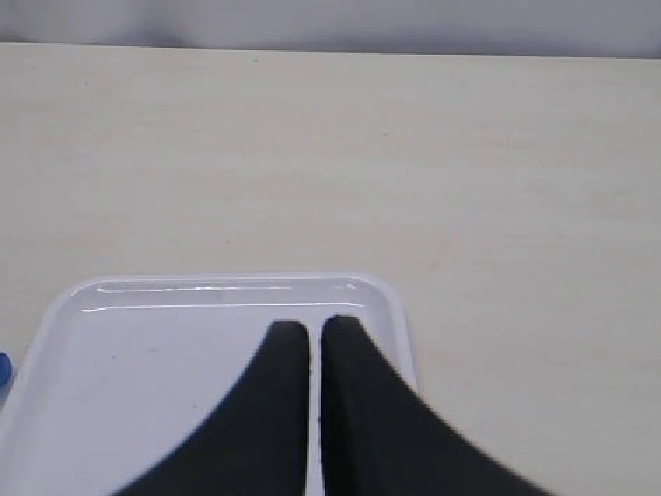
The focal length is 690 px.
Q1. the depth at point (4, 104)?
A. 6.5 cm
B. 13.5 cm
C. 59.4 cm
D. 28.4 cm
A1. C.

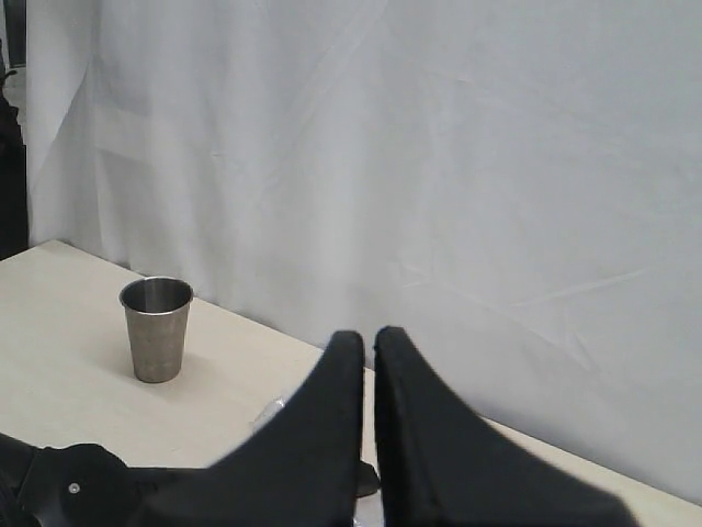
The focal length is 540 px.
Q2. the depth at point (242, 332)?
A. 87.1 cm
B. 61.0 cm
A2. A.

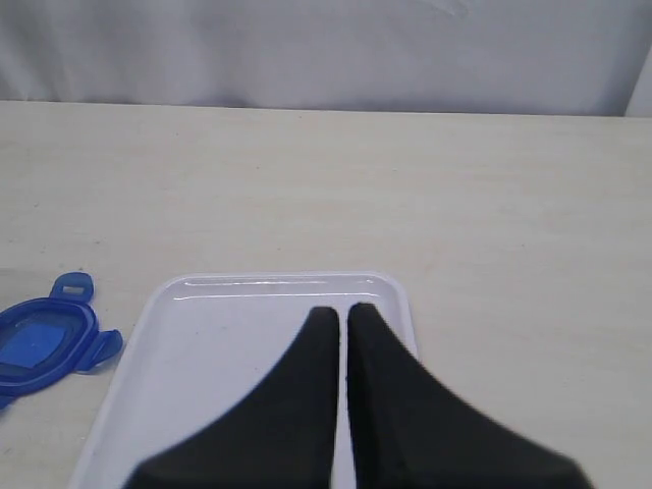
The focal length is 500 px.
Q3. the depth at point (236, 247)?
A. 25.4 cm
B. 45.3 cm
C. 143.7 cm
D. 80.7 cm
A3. B.

